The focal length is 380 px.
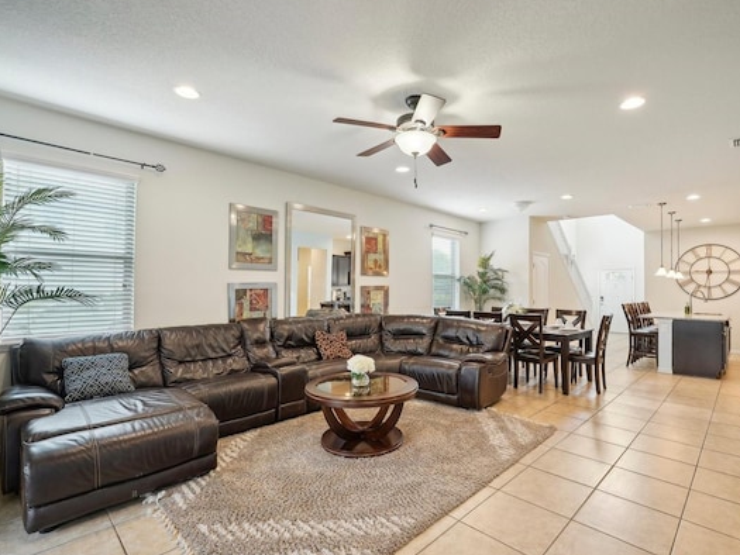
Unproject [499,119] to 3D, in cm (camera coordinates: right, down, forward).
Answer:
(114, -138, 325)

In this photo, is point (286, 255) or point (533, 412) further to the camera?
point (286, 255)

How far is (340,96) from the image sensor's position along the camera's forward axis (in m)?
2.98

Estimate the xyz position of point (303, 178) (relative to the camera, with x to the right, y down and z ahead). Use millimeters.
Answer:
(-873, -1353, 5289)

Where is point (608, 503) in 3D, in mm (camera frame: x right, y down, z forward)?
(1487, 1406, 2247)

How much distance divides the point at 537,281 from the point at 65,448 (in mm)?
7757

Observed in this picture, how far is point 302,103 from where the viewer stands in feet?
10.3

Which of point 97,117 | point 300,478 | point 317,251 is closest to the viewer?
point 300,478

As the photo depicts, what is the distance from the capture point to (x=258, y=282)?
4.85m

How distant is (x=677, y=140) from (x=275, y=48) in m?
3.72

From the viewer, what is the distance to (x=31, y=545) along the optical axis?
2.11 meters

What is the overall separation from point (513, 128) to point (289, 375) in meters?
3.19

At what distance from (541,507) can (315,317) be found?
3.45 meters

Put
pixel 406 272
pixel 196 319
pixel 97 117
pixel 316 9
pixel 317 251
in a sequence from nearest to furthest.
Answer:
pixel 316 9
pixel 97 117
pixel 196 319
pixel 317 251
pixel 406 272

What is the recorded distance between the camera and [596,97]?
2.80 metres

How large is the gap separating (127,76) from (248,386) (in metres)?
2.59

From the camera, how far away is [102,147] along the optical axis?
3.79 m

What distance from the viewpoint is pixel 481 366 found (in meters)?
3.93

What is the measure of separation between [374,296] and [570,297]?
5.25m

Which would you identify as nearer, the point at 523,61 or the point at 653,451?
the point at 523,61

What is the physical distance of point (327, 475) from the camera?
2676 mm

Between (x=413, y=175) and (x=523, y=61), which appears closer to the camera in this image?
(x=523, y=61)

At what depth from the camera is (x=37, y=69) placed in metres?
2.87
